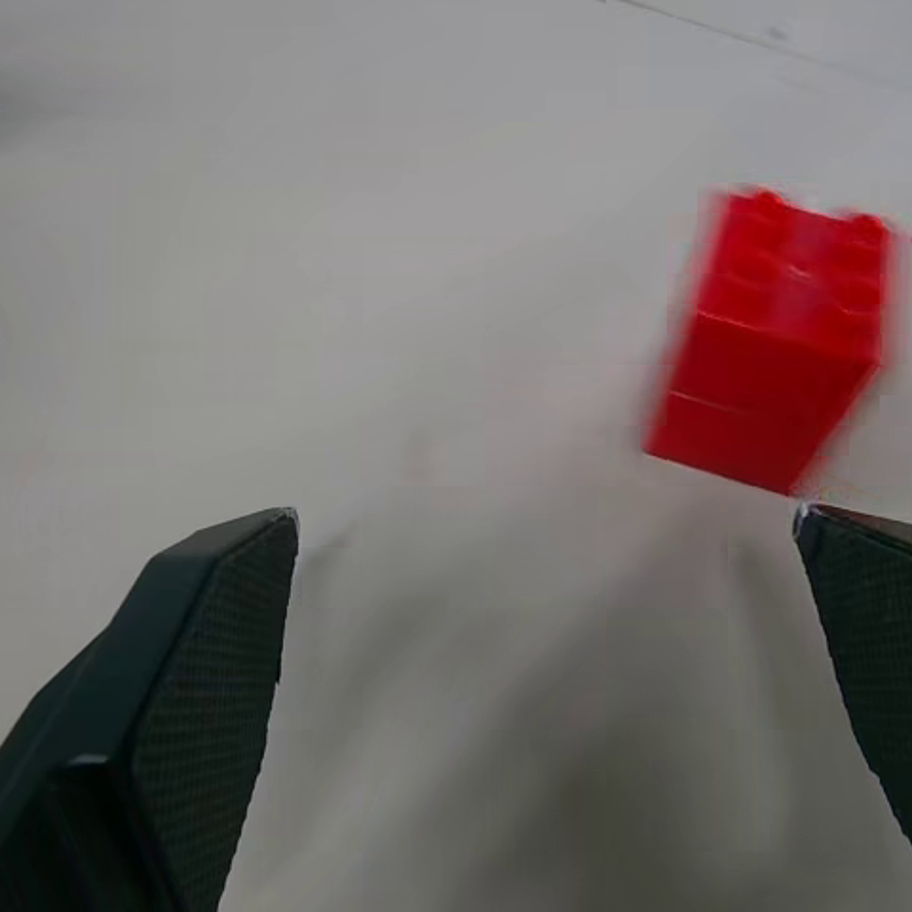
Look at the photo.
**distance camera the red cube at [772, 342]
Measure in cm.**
Close to 10.9 cm.

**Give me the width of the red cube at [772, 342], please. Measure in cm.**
Around 2.7 cm, I'd say.

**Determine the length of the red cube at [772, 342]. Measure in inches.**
Estimated 1.8 in.

